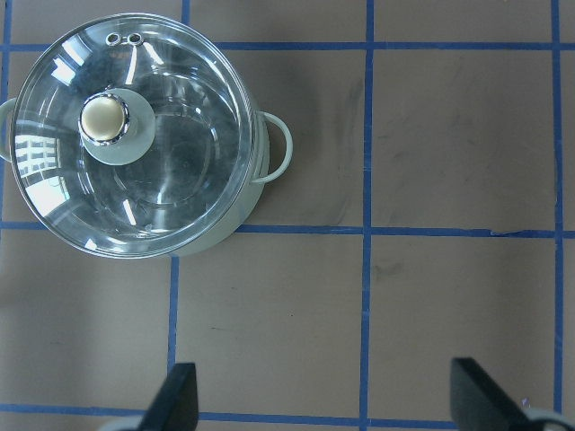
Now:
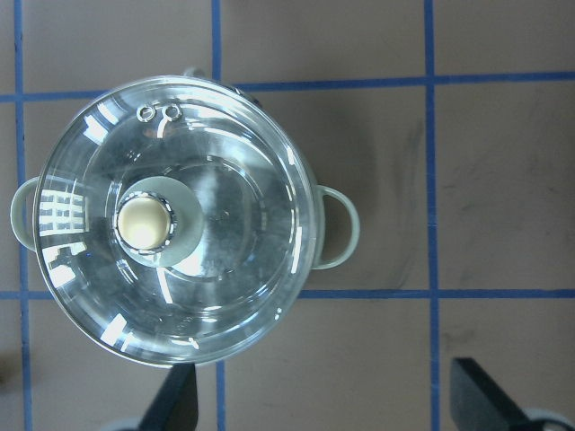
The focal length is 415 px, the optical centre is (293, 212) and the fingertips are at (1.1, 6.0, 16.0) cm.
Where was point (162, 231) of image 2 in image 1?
[117, 127]
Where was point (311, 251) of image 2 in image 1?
[249, 163]
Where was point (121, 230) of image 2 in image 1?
[83, 121]
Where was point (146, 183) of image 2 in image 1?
[111, 90]
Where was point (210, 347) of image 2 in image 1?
[159, 246]
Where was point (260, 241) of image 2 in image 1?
[214, 168]
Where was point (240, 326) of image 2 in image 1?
[186, 228]
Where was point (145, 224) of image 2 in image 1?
[103, 118]
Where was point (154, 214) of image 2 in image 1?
[113, 111]
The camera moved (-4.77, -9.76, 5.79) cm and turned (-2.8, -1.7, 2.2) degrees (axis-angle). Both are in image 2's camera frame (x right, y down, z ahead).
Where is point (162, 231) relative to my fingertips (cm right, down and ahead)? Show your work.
In image 1: (117, 127)
Lens distortion: small
With the camera's turn undone = (117, 127) rotated by (2.8, 1.7, -2.2) degrees = (126, 113)
Shift in y = 113 - 231 = -118 px
Pixels from centre = 113 - 212 = -99 px
Depth = (focal length * move down - pixels from centre * move ahead) / shift = (415 * (-9.76) - (-99) * 5.79) / (-118) = (-4050.4 - (-573.21)) / (-118) = -3477.19 / (-118) = 29.5 cm
Right of the camera = (x - centre x) * depth / focal length = (162 - 293) * 29.5 / 415 = -9.3 cm
Down from the camera = (y - centre y) * depth / focal length = (231 - 212) * 29.5 / 415 = 1.4 cm
Offset = (right, down, depth) - fingertips = (-9.3, 1.4, 29.5) - (1.1, 6.0, 16.0) = (-10.4, -4.6, 13.5) cm
Between the fingers? no
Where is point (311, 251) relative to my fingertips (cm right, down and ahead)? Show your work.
In image 1: (249, 163)
Lens distortion: small
With the camera's turn undone = (249, 163) rotated by (2.8, 1.7, -2.2) degrees = (259, 144)
Shift in y = 144 - 251 = -107 px
Pixels from centre = 144 - 212 = -68 px
Depth = (focal length * move down - pixels from centre * move ahead) / shift = (415 * (-9.76) - (-68) * 5.79) / (-107) = (-4050.4 - (-393.72)) / (-107) = -3656.68 / (-107) = 34.2 cm
Right of the camera = (x - centre x) * depth / focal length = (311 - 293) * 34.2 / 415 = 1.5 cm
Down from the camera = (y - centre y) * depth / focal length = (251 - 212) * 34.2 / 415 = 3.2 cm
Offset = (right, down, depth) - fingertips = (1.5, 3.2, 34.2) - (1.1, 6.0, 16.0) = (0.4, -2.8, 18.2) cm
Between the fingers? no
